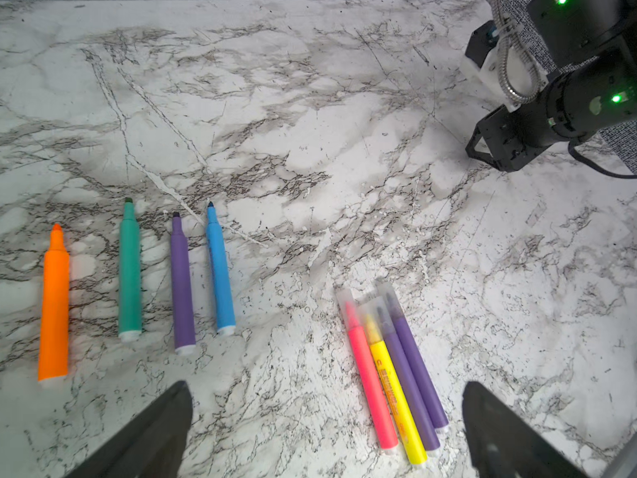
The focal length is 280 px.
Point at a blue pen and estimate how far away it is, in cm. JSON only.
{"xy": [225, 315], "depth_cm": 23.6}
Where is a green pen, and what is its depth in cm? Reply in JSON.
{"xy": [128, 229], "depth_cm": 24.5}
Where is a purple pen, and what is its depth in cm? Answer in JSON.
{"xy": [181, 268], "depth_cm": 24.4}
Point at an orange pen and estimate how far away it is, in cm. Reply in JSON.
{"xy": [54, 339], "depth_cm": 20.3}
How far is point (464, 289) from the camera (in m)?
0.319
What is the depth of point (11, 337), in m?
0.208
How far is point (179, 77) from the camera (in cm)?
34.0
